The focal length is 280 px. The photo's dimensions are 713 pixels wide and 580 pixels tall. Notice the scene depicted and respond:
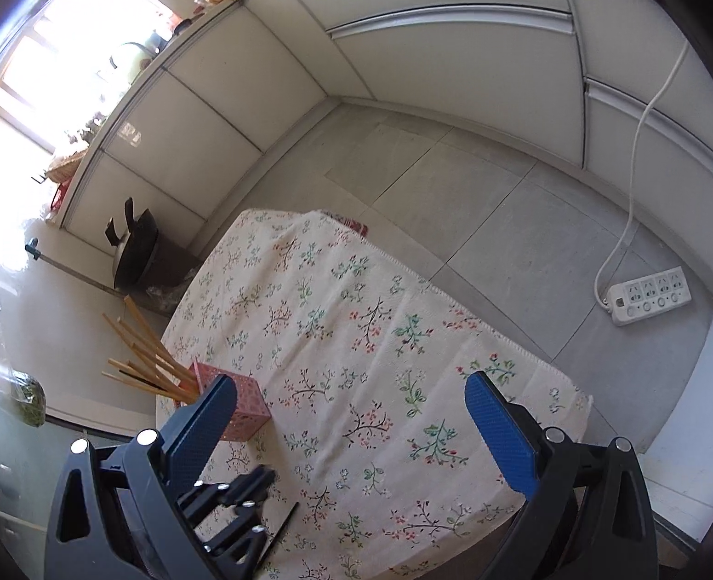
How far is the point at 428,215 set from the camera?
0.66 meters

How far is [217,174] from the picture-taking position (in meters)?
1.07

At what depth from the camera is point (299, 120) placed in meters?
1.12

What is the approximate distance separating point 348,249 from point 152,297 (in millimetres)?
977

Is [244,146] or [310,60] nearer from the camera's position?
[310,60]

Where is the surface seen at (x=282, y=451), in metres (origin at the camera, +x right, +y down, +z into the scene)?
(-0.089, 0.197, 0.297)

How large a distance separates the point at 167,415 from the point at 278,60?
130.5cm

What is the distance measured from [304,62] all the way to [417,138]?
0.65 m

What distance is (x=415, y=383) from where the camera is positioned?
0.839 ft

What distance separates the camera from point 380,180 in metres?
0.80

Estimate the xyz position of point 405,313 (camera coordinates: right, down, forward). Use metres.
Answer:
(0.050, 0.024, 0.289)

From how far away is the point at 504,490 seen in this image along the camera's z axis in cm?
17.0

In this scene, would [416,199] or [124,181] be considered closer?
[416,199]

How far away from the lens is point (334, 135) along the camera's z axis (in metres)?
1.06

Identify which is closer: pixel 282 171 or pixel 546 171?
pixel 546 171

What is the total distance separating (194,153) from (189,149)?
3.2 centimetres

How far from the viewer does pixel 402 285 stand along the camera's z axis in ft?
1.01
